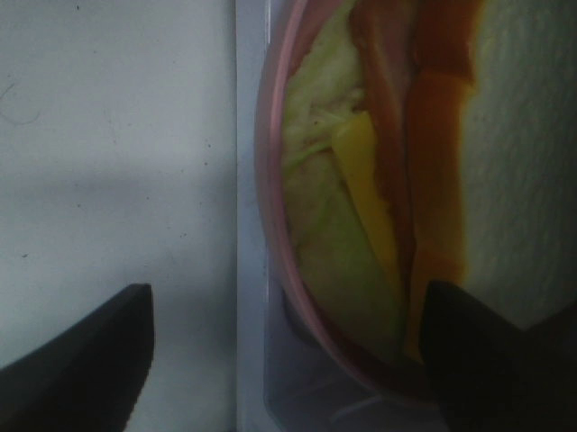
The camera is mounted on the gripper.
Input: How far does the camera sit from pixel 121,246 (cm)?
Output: 19.4 centimeters
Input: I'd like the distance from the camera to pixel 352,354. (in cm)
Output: 16.3 centimeters
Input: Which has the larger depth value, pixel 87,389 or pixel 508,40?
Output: pixel 508,40
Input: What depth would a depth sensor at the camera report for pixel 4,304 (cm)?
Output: 17.6 centimeters
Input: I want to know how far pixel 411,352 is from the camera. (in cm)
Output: 16.9 centimeters
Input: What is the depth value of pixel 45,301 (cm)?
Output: 18.3 centimeters
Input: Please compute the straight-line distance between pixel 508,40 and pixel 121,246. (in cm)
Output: 16.6 centimeters
